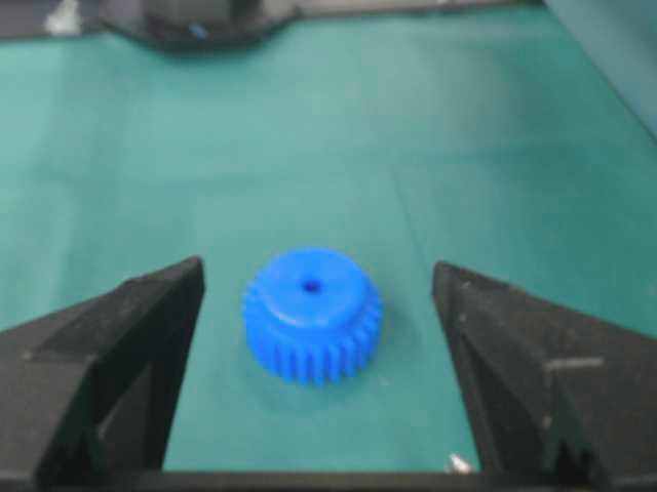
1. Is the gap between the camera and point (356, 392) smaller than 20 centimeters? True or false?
False
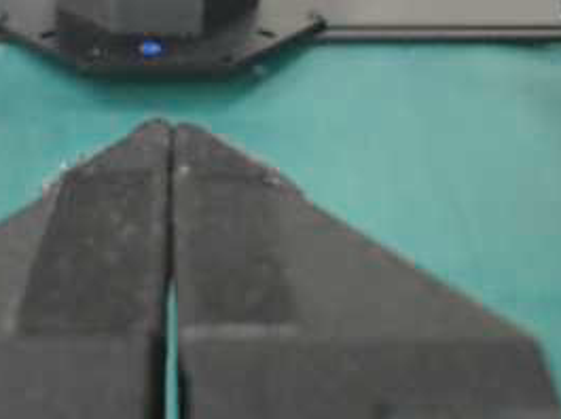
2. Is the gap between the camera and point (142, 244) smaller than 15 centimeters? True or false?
True
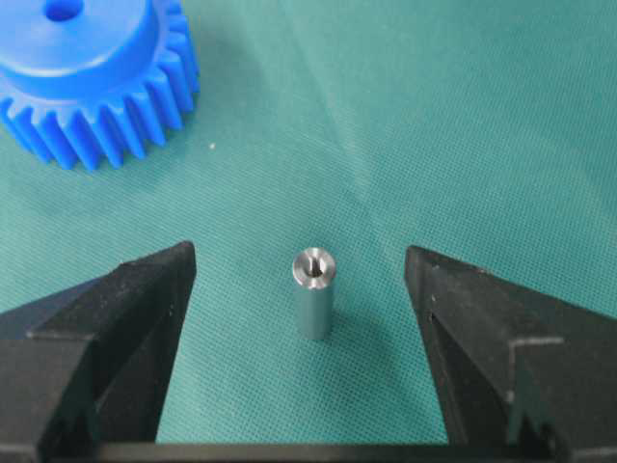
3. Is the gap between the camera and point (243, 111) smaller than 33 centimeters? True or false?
True
